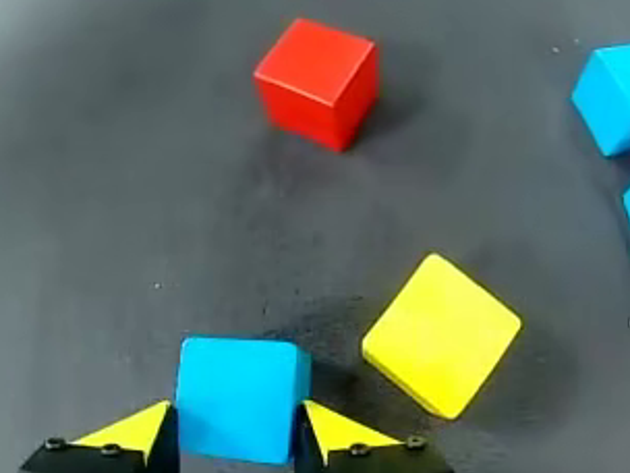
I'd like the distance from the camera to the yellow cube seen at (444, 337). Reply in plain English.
The yellow cube seen at (444, 337) lies at roughly 9.9 centimeters from the camera.
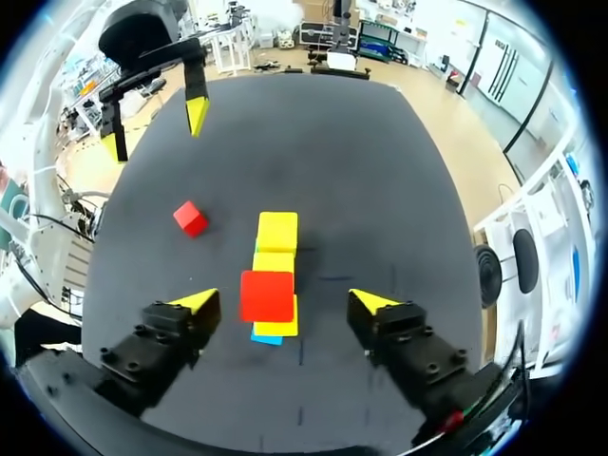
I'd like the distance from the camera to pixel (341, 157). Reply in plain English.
Pixel (341, 157) lies at roughly 30.7 centimeters from the camera.
